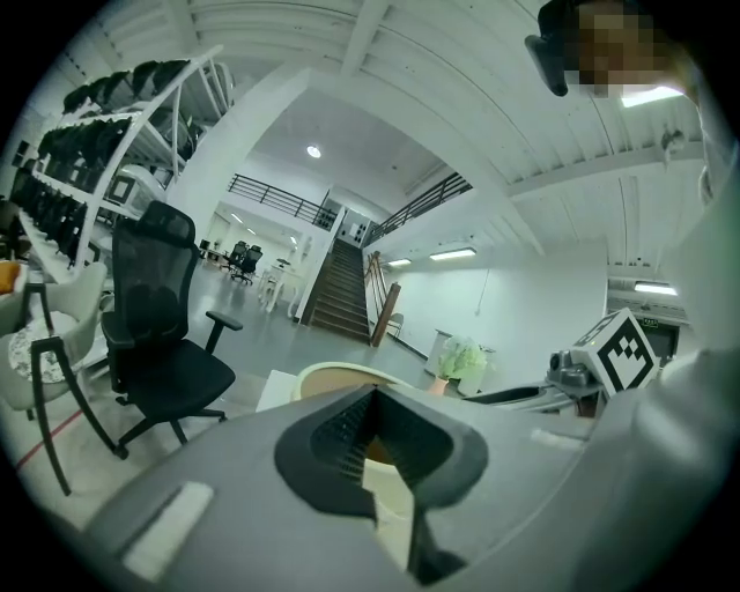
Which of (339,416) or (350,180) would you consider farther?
(350,180)

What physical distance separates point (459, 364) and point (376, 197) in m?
6.069

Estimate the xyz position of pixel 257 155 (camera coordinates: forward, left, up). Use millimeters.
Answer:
(4228, 3833, 4787)

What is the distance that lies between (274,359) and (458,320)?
2.982 m

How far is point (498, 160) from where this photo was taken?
1.275m

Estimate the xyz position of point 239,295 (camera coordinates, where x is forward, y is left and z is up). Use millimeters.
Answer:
(2715, 2383, 52)

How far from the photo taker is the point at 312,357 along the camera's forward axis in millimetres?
1833

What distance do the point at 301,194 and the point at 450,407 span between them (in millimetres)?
6798

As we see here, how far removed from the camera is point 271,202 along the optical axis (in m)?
4.805

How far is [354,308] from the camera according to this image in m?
3.550

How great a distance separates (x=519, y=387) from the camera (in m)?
0.151

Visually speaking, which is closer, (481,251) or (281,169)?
(481,251)

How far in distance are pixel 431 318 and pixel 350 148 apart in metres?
5.199

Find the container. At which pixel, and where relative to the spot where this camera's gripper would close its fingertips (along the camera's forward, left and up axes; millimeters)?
(330, 377), offset (108, 64, -52)

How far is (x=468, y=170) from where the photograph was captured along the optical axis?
1450 millimetres

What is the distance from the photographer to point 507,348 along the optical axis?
2083 millimetres

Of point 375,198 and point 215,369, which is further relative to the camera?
point 375,198

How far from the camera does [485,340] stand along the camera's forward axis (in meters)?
2.446
